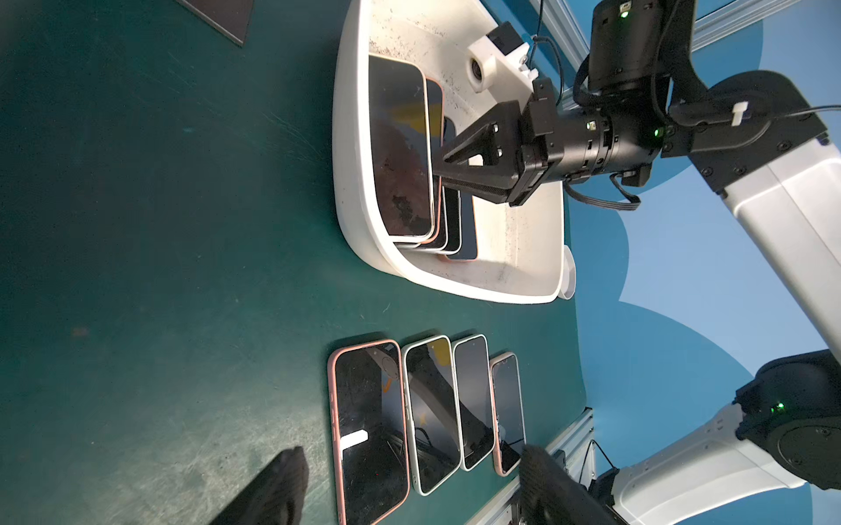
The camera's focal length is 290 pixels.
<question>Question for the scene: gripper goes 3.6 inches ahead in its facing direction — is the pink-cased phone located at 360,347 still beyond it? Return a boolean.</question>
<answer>true</answer>
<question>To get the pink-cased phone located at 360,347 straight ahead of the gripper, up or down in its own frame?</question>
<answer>down</answer>
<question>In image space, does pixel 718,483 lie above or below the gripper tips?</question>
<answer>below</answer>
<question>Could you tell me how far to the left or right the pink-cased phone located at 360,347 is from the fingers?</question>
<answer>1.9 inches left</answer>
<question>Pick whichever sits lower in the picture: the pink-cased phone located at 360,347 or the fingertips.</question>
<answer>the fingertips</answer>
